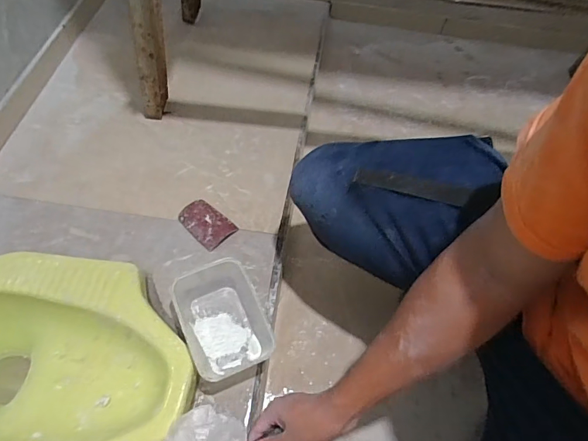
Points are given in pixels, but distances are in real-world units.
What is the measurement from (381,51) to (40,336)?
107.3 cm

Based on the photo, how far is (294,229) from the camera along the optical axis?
33.88 inches

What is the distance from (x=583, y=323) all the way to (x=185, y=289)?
0.532 metres

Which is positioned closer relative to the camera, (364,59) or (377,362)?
(377,362)

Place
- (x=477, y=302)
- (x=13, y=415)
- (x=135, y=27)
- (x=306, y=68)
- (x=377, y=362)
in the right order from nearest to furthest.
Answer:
(x=477, y=302)
(x=377, y=362)
(x=13, y=415)
(x=135, y=27)
(x=306, y=68)

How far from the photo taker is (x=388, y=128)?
1029 millimetres

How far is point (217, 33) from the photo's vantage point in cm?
108.8

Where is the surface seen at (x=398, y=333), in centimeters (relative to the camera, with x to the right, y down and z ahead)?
(11.3, 12.2, 45.5)

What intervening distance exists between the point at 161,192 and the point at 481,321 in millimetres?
609

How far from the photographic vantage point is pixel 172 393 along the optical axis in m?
0.569

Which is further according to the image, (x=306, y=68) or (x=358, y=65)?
(x=358, y=65)

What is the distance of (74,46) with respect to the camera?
100.3cm

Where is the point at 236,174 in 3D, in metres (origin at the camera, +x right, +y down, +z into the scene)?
(-0.117, -0.094, 0.834)

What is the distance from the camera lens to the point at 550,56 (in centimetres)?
123.8

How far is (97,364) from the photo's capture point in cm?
64.5

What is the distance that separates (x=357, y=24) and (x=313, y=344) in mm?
933

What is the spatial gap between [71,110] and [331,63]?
2.151 feet

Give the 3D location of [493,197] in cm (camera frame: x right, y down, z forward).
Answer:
(23.3, -2.6, 49.3)

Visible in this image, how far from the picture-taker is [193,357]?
0.601 meters

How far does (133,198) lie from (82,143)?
0.618 feet

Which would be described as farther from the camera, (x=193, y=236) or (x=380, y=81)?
(x=380, y=81)

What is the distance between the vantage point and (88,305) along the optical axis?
0.635 meters

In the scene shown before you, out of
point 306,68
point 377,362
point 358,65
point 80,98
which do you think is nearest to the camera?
point 377,362
